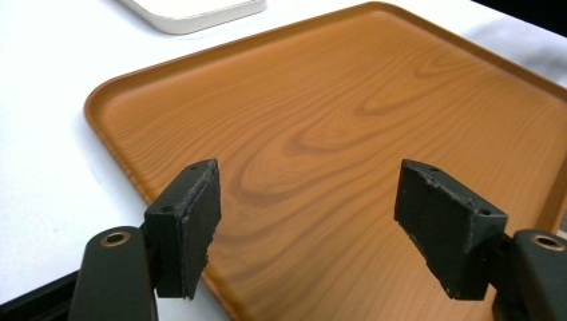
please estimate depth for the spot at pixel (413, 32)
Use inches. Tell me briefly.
Somewhere near 14.2 inches.
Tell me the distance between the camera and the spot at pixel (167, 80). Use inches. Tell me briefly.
I'd say 9.1 inches.
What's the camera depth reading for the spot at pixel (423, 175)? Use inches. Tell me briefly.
Depth: 3.5 inches.
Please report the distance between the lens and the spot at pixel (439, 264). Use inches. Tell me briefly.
Its depth is about 3.1 inches.
